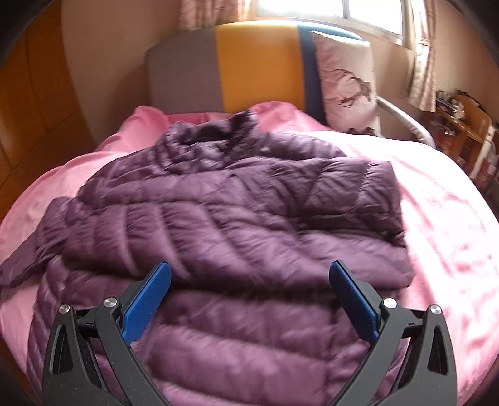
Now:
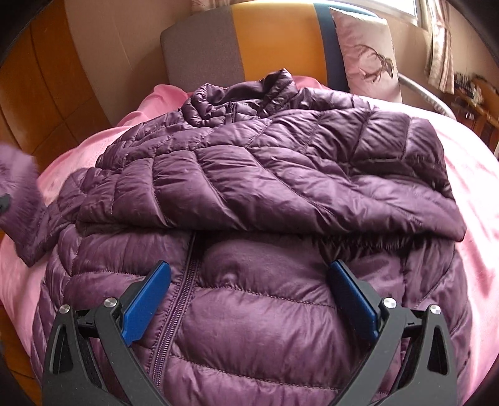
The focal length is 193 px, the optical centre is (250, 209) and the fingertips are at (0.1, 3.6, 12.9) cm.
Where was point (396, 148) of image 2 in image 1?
[346, 202]
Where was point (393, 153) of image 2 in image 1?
[342, 208]
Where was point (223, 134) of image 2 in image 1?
[184, 189]
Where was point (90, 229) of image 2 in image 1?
[75, 265]
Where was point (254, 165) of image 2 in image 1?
[207, 226]
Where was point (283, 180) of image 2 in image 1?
[230, 242]
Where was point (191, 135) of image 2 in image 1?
[158, 186]
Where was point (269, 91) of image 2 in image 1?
[233, 135]
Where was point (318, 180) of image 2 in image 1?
[260, 243]
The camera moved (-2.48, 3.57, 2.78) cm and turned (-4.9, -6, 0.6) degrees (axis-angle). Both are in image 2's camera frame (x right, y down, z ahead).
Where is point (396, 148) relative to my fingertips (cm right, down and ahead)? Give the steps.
In image 1: (346, 202)
Lens distortion: too large to triangulate
Depth by eye ≈ 13.9 cm
Right of the camera ≈ 14.1 cm
Down from the camera ≈ -5.9 cm
From the fingertips = (right, down, depth) - fingertips = (14.1, -5.9, 13.9) - (0.1, 3.6, 12.9) = (14.0, -9.5, 1.0) cm
Between the fingers? no
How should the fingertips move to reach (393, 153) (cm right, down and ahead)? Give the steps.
In image 1: (342, 208)
Lens distortion: too large to triangulate
Depth by eye ≈ 14.0 cm
Right of the camera ≈ 13.6 cm
Down from the camera ≈ -5.3 cm
From the fingertips = (right, down, depth) - fingertips = (13.6, -5.3, 14.0) - (0.1, 3.6, 12.9) = (13.5, -8.9, 1.1) cm
Between the fingers? no
